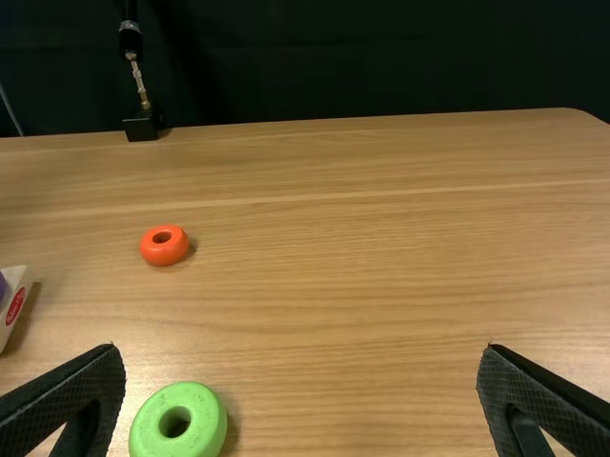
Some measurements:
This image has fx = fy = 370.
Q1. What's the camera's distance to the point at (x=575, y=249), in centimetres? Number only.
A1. 32.9

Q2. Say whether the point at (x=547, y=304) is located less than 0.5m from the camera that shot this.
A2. yes

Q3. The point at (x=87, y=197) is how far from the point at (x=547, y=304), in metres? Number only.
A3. 0.483

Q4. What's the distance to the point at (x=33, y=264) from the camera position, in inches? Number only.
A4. 13.7

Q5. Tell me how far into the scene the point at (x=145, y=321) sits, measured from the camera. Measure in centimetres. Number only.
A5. 28.8

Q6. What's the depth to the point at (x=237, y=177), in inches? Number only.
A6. 18.1

